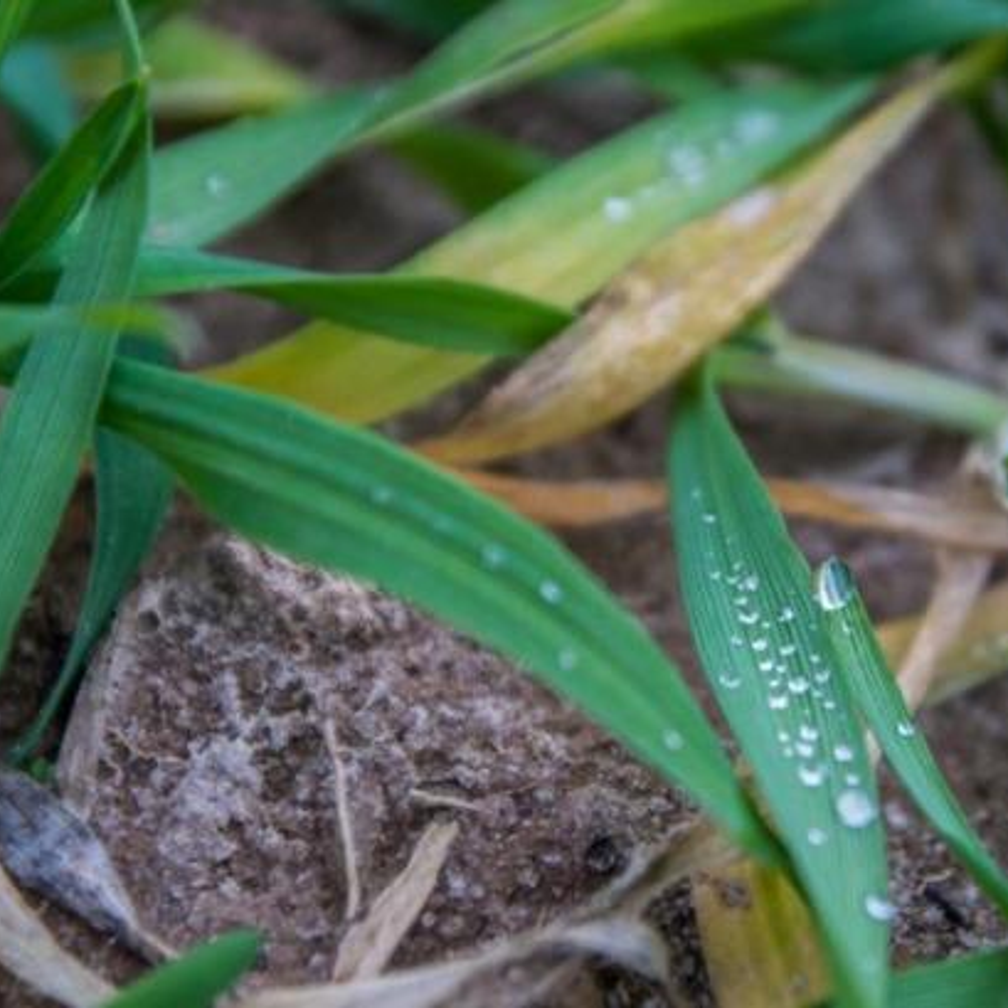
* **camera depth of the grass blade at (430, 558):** 274 mm
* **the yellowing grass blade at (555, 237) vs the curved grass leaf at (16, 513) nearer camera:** The curved grass leaf
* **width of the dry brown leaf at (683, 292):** 12 mm
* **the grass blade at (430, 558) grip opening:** 11 mm
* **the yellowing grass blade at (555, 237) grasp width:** 13 mm
